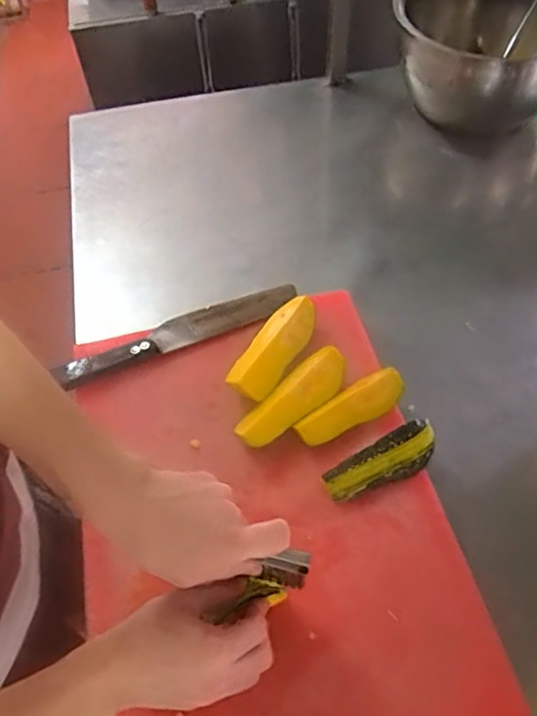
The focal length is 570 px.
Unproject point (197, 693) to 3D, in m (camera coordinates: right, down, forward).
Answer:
(-0.051, 0.241, 0.414)

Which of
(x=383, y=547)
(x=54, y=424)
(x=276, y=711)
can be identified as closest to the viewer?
(x=54, y=424)

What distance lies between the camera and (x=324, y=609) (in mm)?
526

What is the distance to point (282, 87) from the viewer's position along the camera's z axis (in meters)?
1.082

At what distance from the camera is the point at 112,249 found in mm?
832

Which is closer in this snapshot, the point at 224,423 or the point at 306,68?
the point at 224,423

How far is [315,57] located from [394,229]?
0.725 m

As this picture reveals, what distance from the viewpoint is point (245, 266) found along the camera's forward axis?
2.655ft

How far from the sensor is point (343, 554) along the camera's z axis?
555 millimetres

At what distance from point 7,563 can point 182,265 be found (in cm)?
45.1

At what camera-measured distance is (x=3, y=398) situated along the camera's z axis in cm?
39.5

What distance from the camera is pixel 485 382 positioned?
69.5 centimetres

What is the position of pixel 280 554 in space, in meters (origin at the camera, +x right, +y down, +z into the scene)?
(0.009, 0.148, 0.431)

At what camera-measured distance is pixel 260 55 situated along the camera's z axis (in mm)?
1442

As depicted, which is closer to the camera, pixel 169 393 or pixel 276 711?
pixel 276 711

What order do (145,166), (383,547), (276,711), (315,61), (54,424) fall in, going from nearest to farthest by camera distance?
(54,424) < (276,711) < (383,547) < (145,166) < (315,61)

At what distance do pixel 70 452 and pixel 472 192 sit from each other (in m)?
0.840

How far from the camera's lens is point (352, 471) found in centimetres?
57.0

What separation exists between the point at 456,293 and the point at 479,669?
46.5cm

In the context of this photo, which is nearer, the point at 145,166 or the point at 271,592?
the point at 271,592

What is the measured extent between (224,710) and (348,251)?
591mm

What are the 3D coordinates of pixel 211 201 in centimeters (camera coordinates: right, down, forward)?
(-9.1, -25.0, 90.7)

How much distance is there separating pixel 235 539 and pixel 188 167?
0.717 metres
